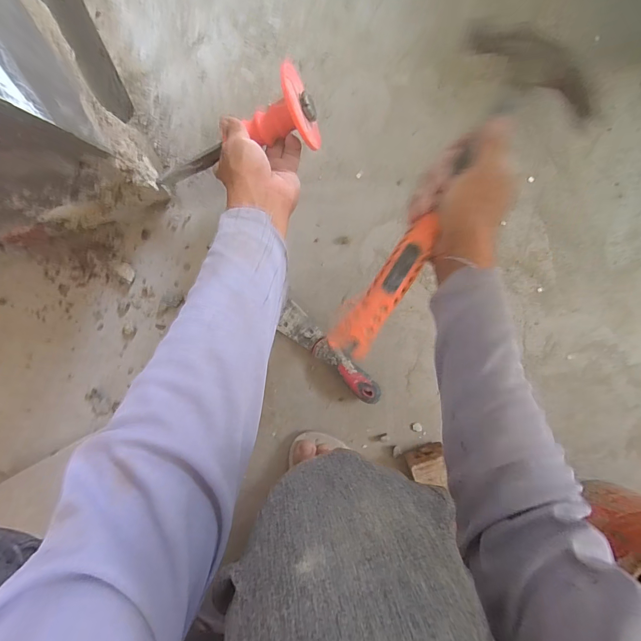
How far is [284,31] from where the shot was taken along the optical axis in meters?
0.413

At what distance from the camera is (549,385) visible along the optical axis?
1.598 feet

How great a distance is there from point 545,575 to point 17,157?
44.5 cm

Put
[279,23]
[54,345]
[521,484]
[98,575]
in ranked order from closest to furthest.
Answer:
1. [98,575]
2. [521,484]
3. [279,23]
4. [54,345]

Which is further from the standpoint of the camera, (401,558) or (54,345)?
(54,345)

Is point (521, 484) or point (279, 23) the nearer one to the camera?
point (521, 484)

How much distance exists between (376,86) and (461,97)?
10.4 cm

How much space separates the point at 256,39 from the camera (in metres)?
0.415

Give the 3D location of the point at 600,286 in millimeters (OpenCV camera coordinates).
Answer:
(376, -45, 463)

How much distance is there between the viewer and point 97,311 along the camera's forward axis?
46.5cm

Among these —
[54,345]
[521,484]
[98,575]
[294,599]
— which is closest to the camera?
[294,599]

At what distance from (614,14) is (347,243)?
0.414 meters

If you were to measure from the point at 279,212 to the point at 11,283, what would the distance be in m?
0.402

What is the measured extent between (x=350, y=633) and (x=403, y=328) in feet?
1.247

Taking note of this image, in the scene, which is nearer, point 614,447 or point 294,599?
point 294,599

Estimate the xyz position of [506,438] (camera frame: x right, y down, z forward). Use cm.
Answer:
(14.7, 9.3, 27.2)

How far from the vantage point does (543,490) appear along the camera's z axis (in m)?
0.259

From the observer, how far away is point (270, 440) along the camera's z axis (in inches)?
19.53

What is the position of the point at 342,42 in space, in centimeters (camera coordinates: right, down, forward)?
(2.6, -33.4, 41.6)

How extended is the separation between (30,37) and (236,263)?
0.685 ft

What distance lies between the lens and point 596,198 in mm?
443

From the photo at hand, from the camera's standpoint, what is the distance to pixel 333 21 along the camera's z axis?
41.1 cm

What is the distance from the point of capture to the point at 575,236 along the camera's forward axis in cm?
45.5
